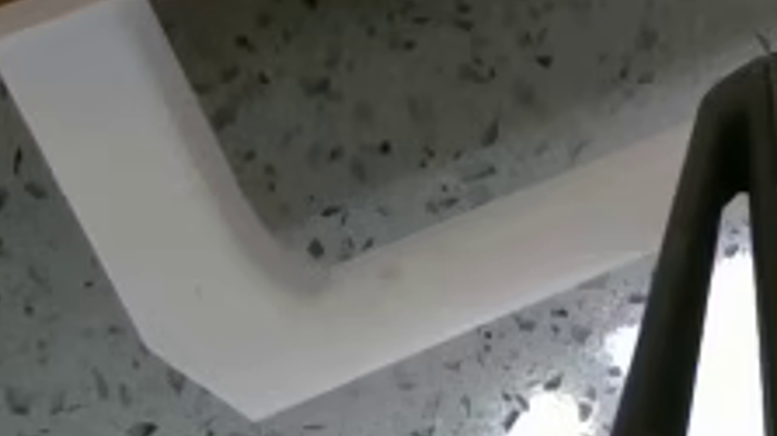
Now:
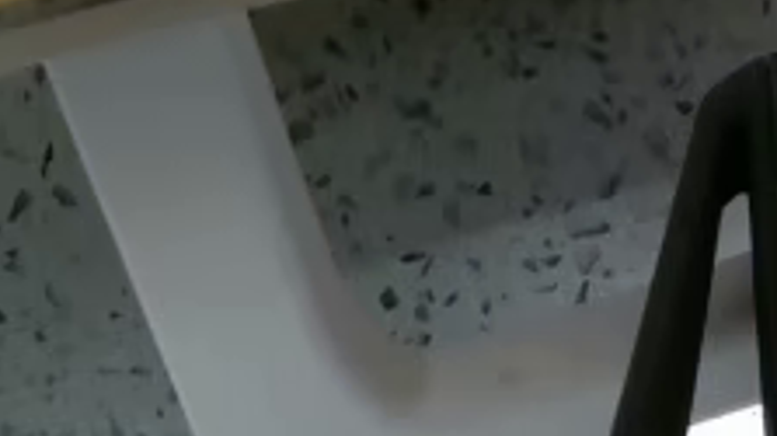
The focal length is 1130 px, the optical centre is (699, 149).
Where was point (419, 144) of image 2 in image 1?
[324, 116]
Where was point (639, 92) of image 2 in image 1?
[503, 52]
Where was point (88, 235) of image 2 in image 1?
[58, 220]
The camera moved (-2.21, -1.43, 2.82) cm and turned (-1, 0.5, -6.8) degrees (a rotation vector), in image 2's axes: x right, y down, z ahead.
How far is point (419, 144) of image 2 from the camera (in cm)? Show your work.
Match in image 1: (324, 116)
Lens distortion: small
With the camera's turn undone = (324, 116) rotated by (1, -0.5, 6.8) degrees = (320, 51)
Disparity in x = 320 - 419 = -99 px
Pixels from centre = 320 - 699 = -379 px
Depth = (focal length * move right - pixels from centre * move ahead) / disparity = (1130 * (-2.21) - (-379) * 2.82) / (-99) = (-2497.3 - (-1068.78)) / (-99) = -1428.52 / (-99) = 14.4 cm
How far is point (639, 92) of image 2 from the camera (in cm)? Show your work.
Match in image 1: (503, 52)
Lens distortion: small
With the camera's turn undone = (503, 52) rotated by (1, -0.5, 6.8) degrees = (507, 9)
Disparity in x = 507 - 639 = -132 px
Pixels from centre = 507 - 699 = -192 px
Depth = (focal length * move right - pixels from centre * move ahead) / disparity = (1130 * (-2.21) - (-192) * 2.82) / (-132) = (-2497.3 - (-541.44)) / (-132) = -1955.86 / (-132) = 14.8 cm
